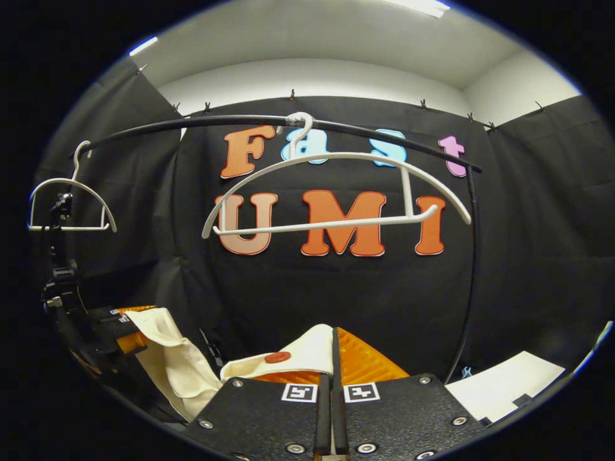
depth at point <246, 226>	35.4 inches
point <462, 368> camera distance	27.2 inches
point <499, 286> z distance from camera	31.3 inches
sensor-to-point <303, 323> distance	31.8 inches
